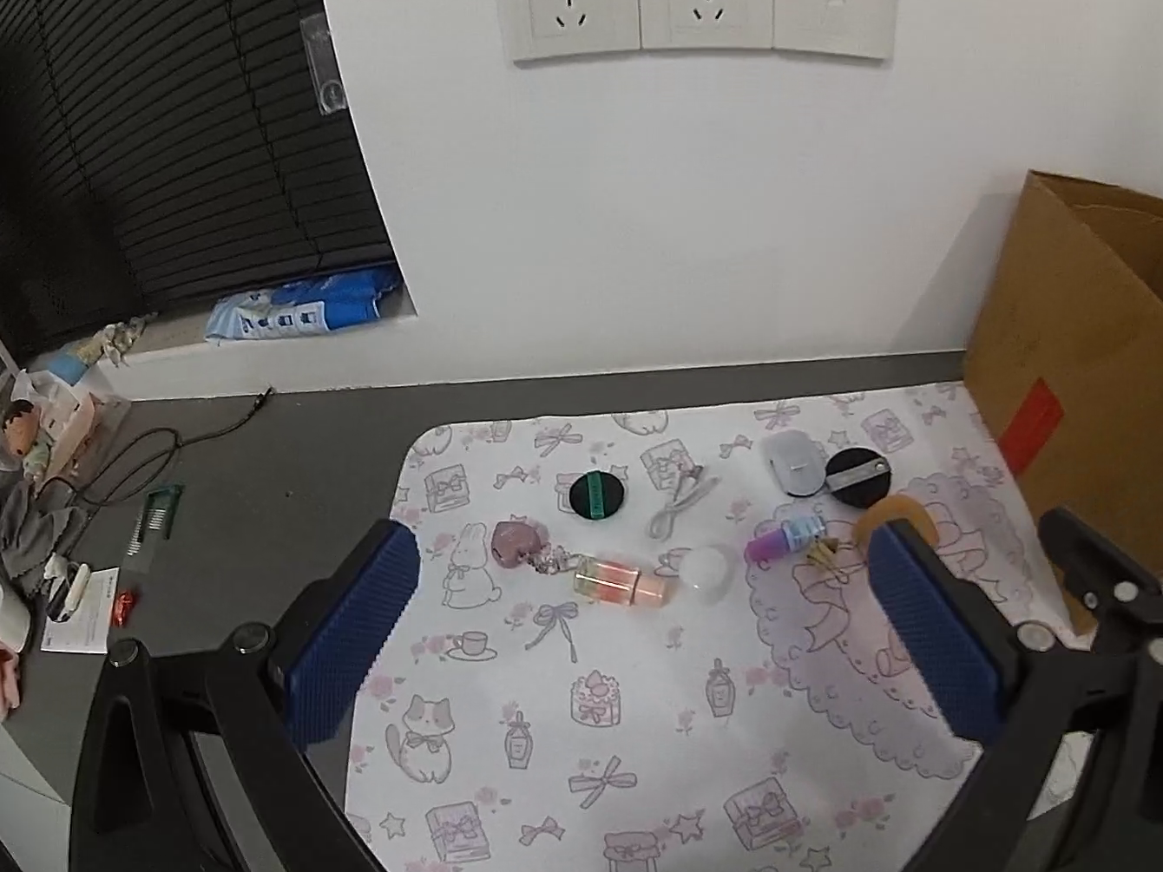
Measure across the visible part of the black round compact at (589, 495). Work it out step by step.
Actual size ~ 4.2 cm
Endpoints: (569, 495), (624, 495)
Size in pixels = 624 - 569 = 55 px
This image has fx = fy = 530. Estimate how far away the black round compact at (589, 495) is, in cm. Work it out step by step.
Depth = focal length * actual size / size in pixels = 530 * 4.2 / 55 = 40.5 cm
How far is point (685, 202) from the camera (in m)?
0.381
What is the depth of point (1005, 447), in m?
0.390
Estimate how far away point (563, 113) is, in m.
0.328
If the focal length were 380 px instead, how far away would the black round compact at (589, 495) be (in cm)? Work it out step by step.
Depth = focal length * actual size / size in pixels = 380 * 4.2 / 55 = 29.0 cm
